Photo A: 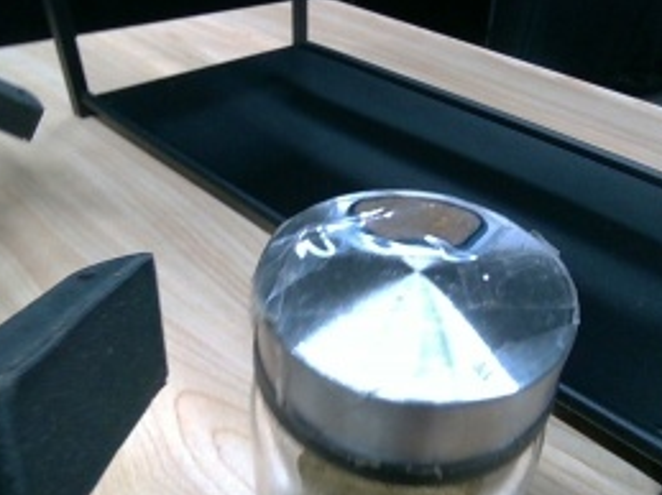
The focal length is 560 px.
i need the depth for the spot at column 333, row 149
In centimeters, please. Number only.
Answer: 27.3
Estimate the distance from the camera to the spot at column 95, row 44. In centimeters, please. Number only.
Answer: 40.2
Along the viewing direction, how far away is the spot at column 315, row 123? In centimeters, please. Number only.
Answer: 29.5
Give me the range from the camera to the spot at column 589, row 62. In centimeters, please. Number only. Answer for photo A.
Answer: 143.0
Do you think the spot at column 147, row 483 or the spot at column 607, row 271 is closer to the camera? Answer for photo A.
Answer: spot at column 147, row 483
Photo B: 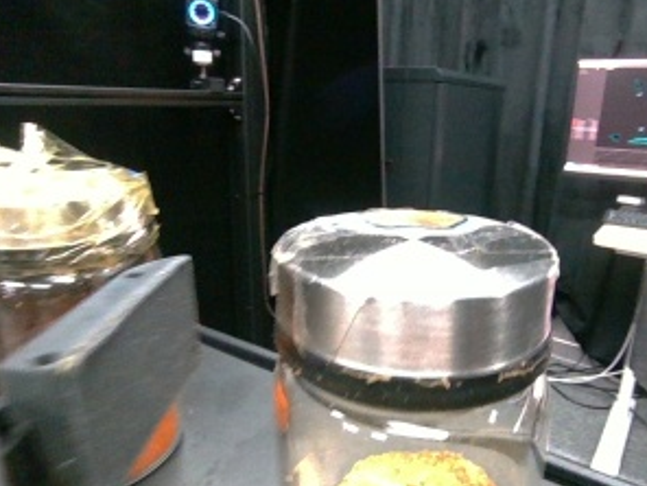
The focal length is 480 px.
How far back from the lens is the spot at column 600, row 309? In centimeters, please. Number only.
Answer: 185.4
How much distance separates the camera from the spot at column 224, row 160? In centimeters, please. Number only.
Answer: 136.1
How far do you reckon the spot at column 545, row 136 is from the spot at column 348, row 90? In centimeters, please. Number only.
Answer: 116.0
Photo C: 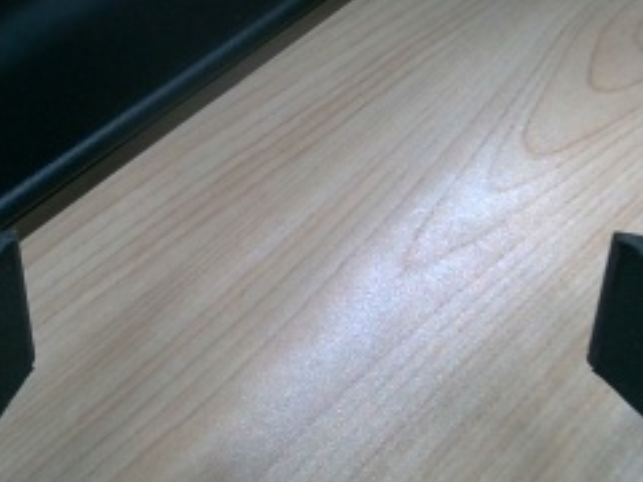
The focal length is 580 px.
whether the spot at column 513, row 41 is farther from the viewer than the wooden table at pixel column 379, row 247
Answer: Yep
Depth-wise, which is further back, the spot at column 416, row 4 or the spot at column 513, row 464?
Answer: spot at column 416, row 4
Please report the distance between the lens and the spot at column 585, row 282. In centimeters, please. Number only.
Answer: 18.3
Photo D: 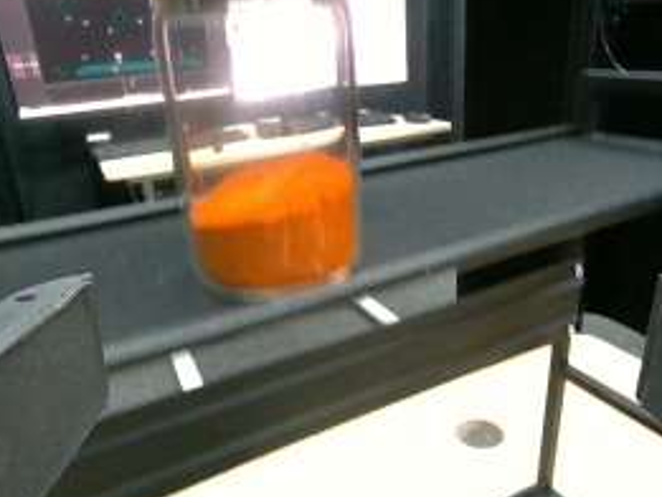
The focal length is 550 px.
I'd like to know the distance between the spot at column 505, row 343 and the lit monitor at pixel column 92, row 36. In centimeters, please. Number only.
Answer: 185.8
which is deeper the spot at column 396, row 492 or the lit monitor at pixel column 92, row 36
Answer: lit monitor at pixel column 92, row 36
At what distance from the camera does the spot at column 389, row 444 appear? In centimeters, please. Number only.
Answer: 46.3
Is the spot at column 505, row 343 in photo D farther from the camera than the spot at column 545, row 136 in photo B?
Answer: Nope
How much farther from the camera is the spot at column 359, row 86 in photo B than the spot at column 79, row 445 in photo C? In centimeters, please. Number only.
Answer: 104.3
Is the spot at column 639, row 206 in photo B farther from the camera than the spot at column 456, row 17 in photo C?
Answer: Yep
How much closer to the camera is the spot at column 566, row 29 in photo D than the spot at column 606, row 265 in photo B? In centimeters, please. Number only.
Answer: 51.4
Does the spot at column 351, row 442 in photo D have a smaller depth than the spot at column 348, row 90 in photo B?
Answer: Yep
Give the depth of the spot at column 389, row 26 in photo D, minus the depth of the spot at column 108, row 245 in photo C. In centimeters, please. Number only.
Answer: 177.2
